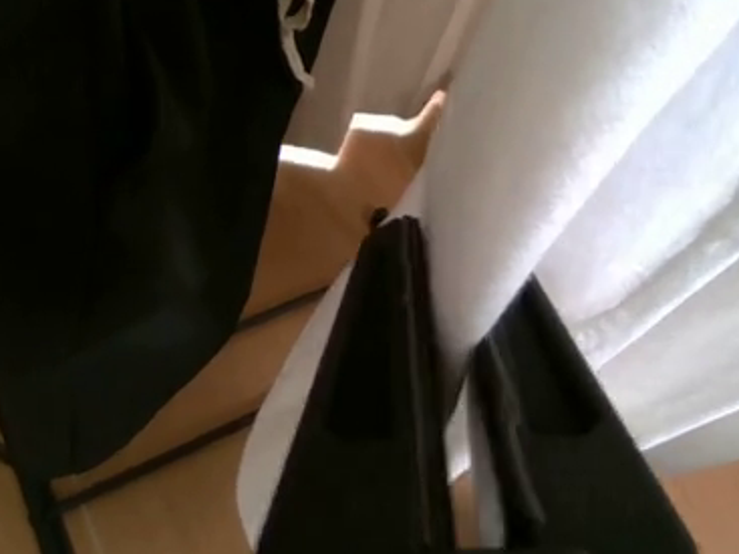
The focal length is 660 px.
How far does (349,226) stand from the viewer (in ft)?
4.656

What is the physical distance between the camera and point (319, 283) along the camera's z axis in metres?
1.344

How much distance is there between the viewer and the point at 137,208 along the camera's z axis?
1.021 ft

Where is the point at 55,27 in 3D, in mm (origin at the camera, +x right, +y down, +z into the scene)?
(-110, -88, 230)

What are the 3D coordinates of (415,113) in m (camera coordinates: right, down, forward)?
(0.105, -0.369, 1.472)

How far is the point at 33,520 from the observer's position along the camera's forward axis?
1116mm

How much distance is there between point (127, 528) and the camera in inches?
44.27

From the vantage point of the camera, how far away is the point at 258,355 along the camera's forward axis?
1.282 meters

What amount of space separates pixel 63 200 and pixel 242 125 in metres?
0.193

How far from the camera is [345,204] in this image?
1.444m

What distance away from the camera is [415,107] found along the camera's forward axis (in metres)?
1.447

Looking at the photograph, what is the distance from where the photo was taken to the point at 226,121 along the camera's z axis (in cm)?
42.5

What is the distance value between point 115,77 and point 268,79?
0.208 metres

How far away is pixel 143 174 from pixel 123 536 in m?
1.001

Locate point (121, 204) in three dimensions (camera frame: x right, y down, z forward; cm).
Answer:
(-11.3, -3.3, 30.2)
